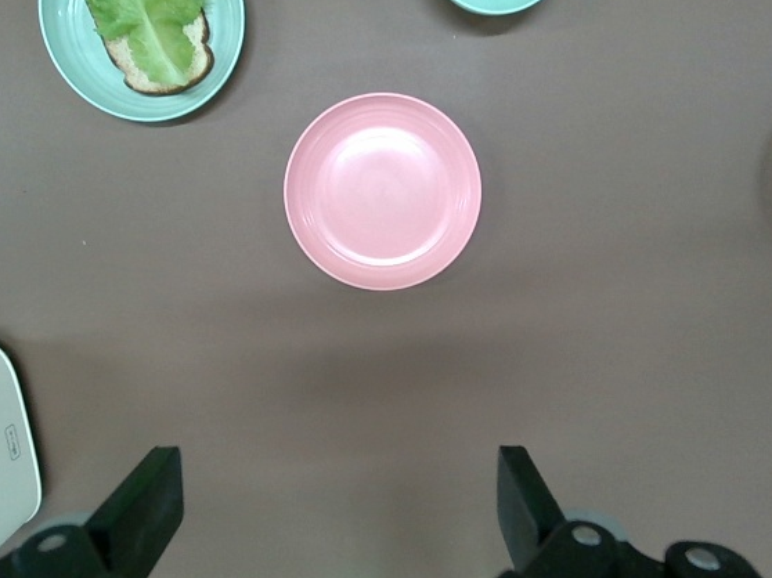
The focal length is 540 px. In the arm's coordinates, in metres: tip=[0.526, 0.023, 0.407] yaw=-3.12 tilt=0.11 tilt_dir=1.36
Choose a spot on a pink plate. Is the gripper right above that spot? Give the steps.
Pink plate: pixel (381, 177)
Where the gripper would land: (375, 239)
Offset right in the picture ≈ 0.007 m
Offset up in the picture ≈ 0.064 m
Picture right, in the arm's axes = (cos(yaw), sin(yaw)) = (cos(-3.12), sin(-3.12)) = (-1.000, -0.022)
Picture up, in the arm's axes = (-sin(yaw), cos(yaw)) = (0.022, -1.000)
Move = offset right × picture right + offset up × picture up = 0.007 × (-1.000, -0.022) + 0.064 × (0.022, -1.000) = (-0.006, -0.064) m
New position = tip + move = (0.526, 0.023) + (-0.006, -0.064) = (0.520, -0.041) m
Length of the move = √((-0.006)² + (-0.064)²) = 0.064 m
Lined up (within 0.02 m)? 0.064 ≥ 0.02, so no
